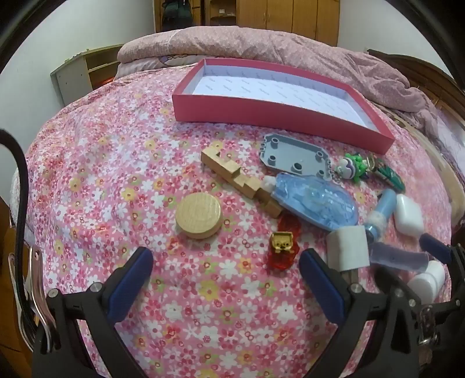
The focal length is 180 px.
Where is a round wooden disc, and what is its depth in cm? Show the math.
Position in the image: (199, 216)
Opposite edges: (194, 192), (203, 239)
Size in the image = sqrt((203 - 194)^2 + (239 - 192)^2) = 48 px
Physical size: about 3.2 cm
Depth = focal length * physical size / size in the image = 180 * 3.2 / 48 = 12.0 cm
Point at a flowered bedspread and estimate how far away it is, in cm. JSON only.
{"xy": [116, 163], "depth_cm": 14.7}
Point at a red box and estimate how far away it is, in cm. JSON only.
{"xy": [270, 112], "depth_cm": 15.4}
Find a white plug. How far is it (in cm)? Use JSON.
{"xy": [347, 250], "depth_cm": 8.6}
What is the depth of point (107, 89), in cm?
29.5
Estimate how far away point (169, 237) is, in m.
0.11
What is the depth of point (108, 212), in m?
0.12
